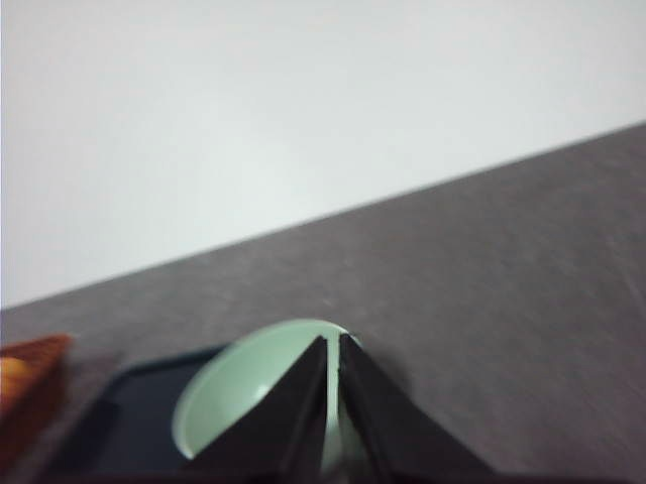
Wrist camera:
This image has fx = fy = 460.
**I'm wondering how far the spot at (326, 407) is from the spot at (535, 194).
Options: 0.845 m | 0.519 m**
0.519 m

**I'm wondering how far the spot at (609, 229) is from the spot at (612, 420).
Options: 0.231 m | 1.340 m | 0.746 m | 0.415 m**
0.231 m

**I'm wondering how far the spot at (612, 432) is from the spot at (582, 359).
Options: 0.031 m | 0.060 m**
0.060 m

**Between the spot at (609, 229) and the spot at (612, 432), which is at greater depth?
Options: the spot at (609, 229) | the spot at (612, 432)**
the spot at (609, 229)

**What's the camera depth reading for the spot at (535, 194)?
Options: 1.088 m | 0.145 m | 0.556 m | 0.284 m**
0.556 m

